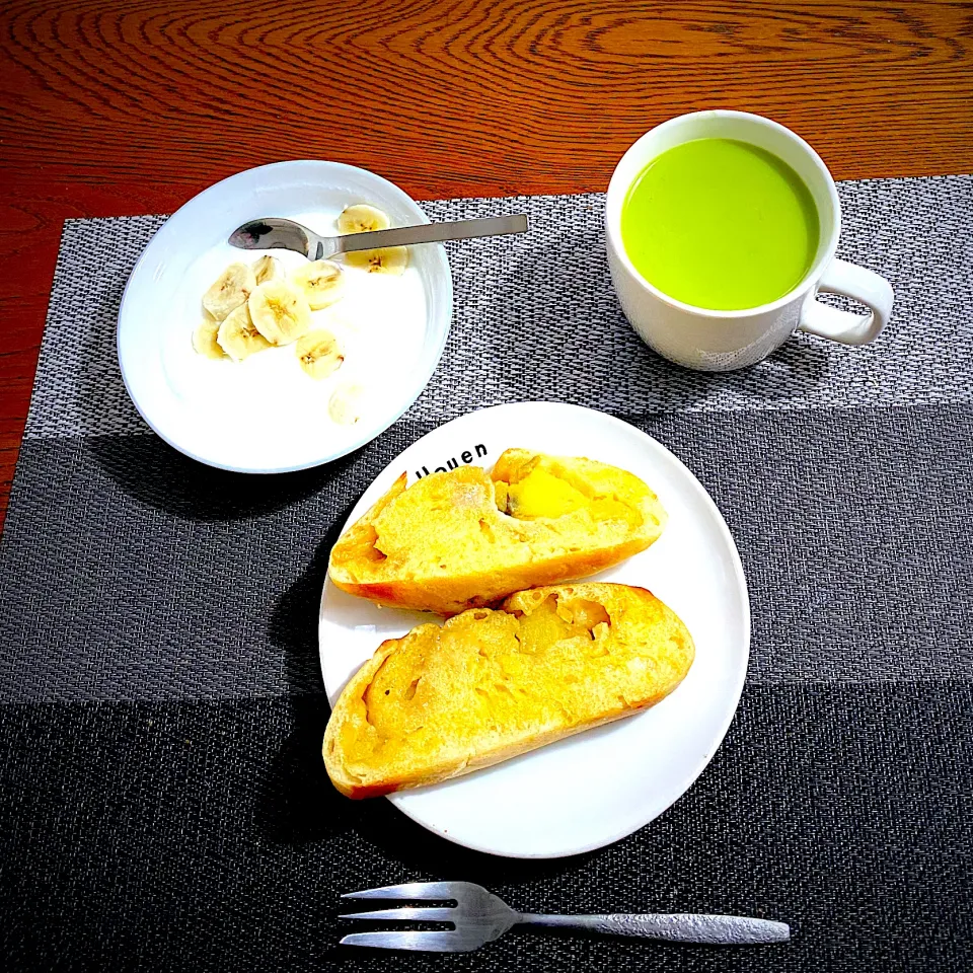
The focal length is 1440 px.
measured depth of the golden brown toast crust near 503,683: 544 mm
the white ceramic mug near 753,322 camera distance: 560 mm
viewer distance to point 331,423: 613 mm
